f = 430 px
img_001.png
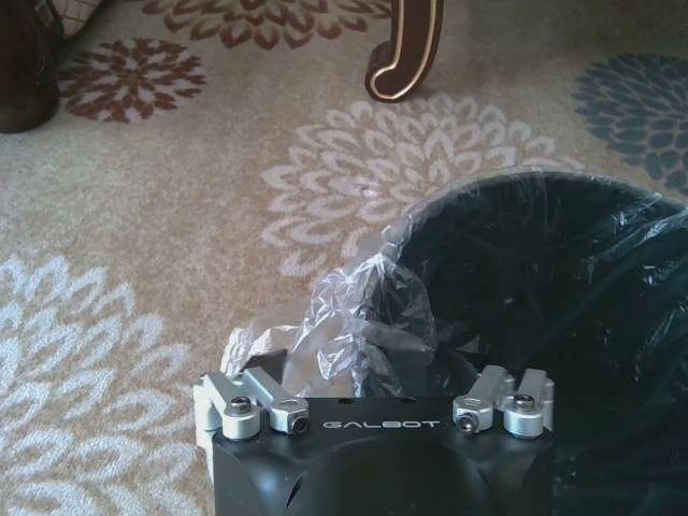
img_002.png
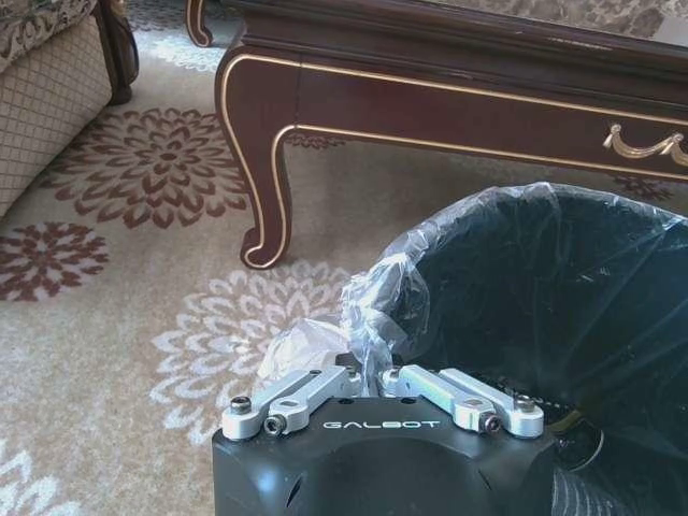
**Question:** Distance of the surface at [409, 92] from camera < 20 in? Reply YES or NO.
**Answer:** NO

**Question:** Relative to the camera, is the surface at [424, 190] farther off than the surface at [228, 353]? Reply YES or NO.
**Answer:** YES

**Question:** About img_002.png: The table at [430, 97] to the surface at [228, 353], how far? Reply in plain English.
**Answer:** Straight line: 20.3 in.

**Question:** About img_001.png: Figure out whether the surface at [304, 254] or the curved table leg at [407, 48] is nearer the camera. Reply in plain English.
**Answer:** the surface at [304, 254]

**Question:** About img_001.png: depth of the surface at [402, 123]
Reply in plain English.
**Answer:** I'd estimate 25.1 in.

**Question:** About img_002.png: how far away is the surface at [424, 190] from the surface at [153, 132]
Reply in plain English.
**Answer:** About 30.5 in, straight-line.

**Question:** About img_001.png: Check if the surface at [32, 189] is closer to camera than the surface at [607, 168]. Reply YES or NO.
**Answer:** YES

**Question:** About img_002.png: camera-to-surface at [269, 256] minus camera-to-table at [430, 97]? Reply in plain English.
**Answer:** It's 8.3 in farther away.

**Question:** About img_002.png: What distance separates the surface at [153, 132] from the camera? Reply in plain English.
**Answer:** It's 46.5 in away.

